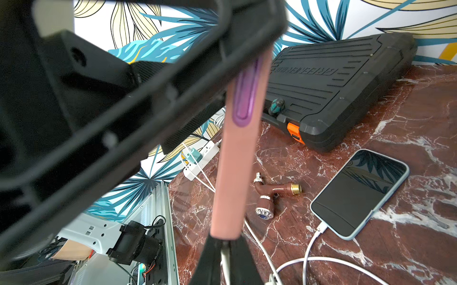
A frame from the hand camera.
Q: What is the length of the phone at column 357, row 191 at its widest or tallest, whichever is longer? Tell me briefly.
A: Around 15.2 centimeters, longest side.
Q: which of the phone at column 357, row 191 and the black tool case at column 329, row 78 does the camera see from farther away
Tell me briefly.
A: Farther: the black tool case
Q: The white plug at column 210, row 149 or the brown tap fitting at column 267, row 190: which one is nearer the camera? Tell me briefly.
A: The closer one is the brown tap fitting.
